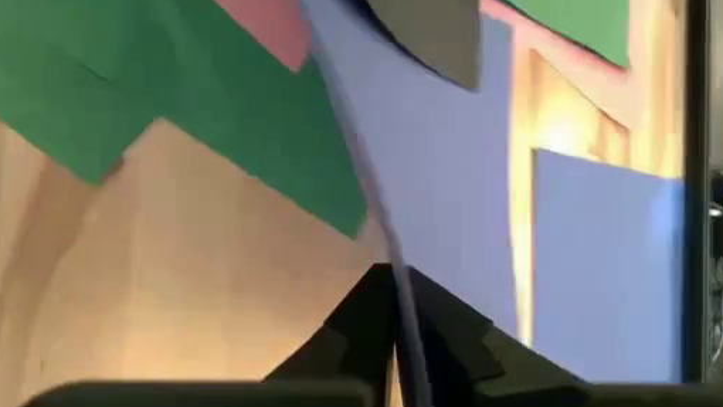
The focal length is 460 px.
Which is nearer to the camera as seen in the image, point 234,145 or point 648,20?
point 234,145

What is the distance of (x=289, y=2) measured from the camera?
0.226 meters

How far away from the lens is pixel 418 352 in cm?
8.2

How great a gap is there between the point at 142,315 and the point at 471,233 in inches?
8.06

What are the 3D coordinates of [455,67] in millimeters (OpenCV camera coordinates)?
(61, -89, 301)

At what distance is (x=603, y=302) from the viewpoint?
1.362ft

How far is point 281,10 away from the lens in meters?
0.223

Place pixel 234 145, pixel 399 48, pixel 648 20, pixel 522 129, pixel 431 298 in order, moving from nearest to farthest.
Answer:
pixel 431 298, pixel 234 145, pixel 399 48, pixel 522 129, pixel 648 20

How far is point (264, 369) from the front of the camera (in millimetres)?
213

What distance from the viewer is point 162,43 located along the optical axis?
0.617ft

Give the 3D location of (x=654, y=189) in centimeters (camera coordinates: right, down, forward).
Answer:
(31.2, -1.5, 48.9)

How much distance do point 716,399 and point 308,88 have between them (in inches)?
8.55

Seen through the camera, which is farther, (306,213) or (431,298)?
(306,213)

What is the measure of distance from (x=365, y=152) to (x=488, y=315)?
0.488ft

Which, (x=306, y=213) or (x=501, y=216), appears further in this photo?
(x=501, y=216)

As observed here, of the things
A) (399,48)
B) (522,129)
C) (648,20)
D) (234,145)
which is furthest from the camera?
(648,20)

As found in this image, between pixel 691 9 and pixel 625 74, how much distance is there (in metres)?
0.213

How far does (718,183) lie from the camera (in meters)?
2.500

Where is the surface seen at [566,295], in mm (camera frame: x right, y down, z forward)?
(169, 76, 377)

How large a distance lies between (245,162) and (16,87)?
8.8 cm

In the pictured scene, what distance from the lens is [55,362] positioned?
162mm

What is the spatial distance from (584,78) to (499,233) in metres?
0.180

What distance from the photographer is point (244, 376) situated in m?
0.207
